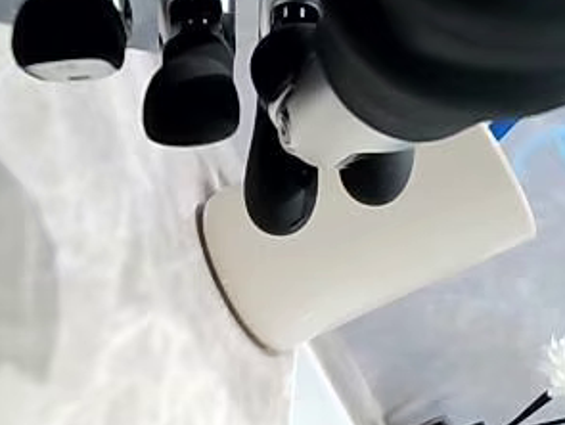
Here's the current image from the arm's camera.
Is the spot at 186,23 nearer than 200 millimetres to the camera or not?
yes
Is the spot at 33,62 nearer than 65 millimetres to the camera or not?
no
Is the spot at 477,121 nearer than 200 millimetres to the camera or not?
yes
